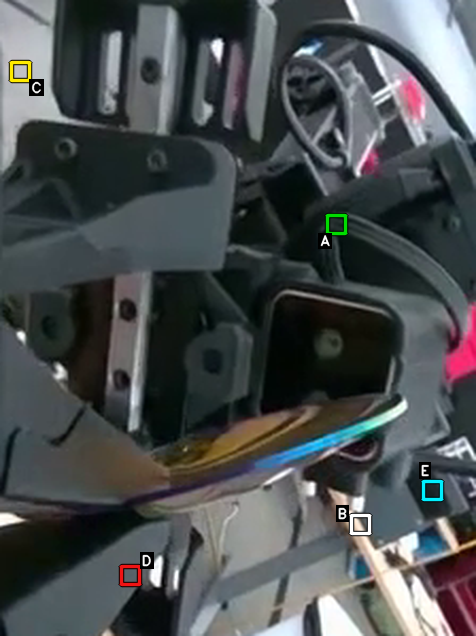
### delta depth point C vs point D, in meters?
The gap is 3.51 m.

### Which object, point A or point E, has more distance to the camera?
Point E sits farther back.

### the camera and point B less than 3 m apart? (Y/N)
Y.

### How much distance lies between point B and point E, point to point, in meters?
Best guess: 0.27 m.

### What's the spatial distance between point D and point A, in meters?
It comes to 0.18 m.

